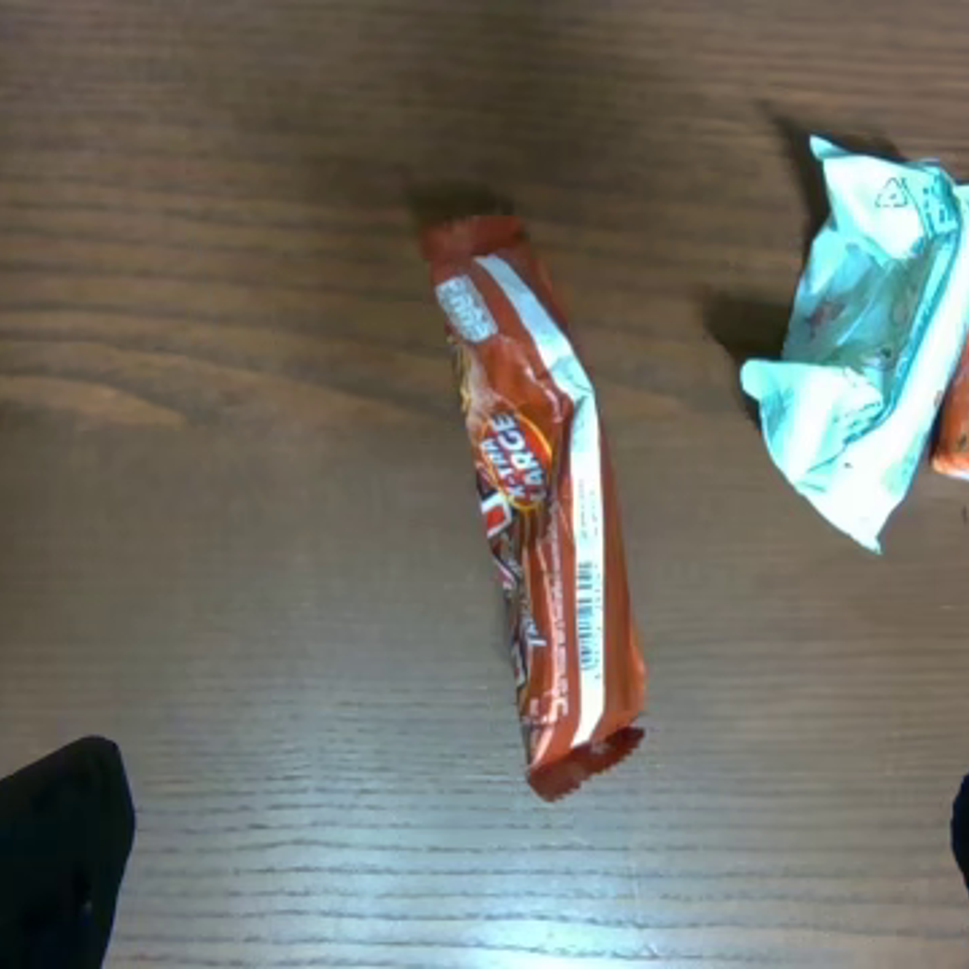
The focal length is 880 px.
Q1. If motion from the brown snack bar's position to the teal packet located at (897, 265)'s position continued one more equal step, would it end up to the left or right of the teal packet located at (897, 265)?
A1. right

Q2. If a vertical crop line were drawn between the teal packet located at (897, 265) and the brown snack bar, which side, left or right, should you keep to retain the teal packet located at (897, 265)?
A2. right

